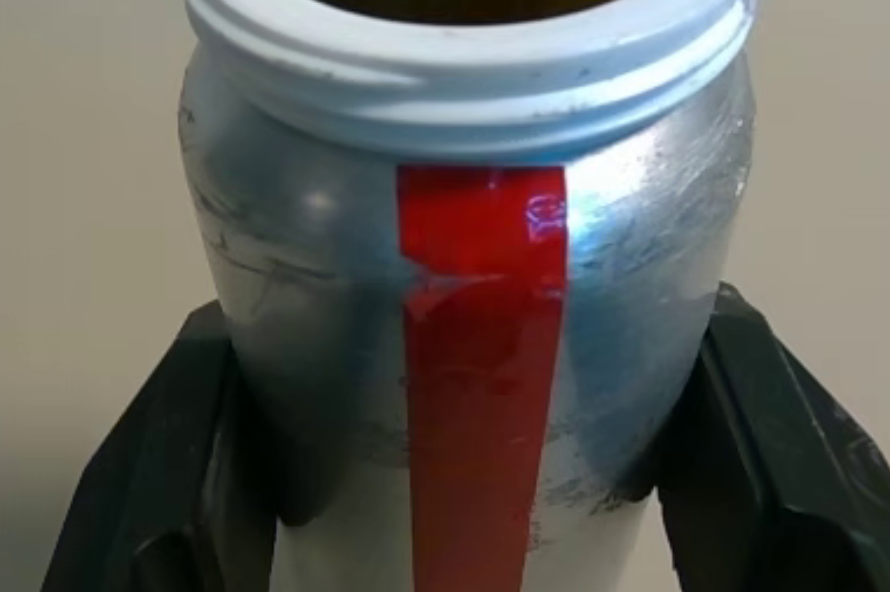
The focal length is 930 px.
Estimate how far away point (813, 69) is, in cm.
28.7
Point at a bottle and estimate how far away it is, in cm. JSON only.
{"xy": [467, 263], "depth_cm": 7.2}
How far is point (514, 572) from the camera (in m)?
0.10
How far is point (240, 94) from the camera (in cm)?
7.5
